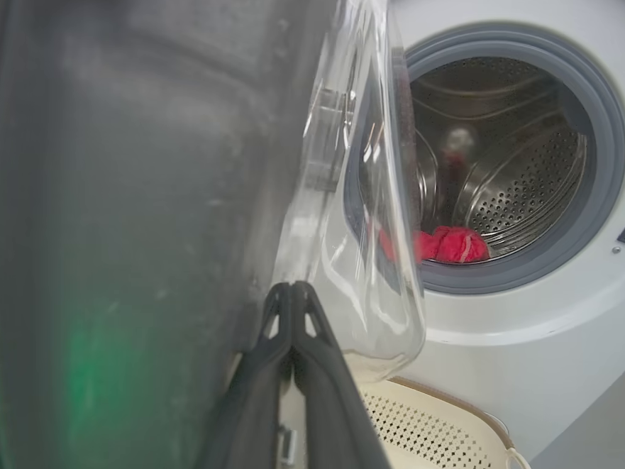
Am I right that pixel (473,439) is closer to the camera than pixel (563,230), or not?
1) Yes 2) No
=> 2
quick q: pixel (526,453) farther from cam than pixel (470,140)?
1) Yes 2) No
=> 2
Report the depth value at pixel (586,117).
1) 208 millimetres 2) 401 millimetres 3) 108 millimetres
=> 2
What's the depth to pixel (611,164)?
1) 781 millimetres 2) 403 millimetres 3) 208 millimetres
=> 2
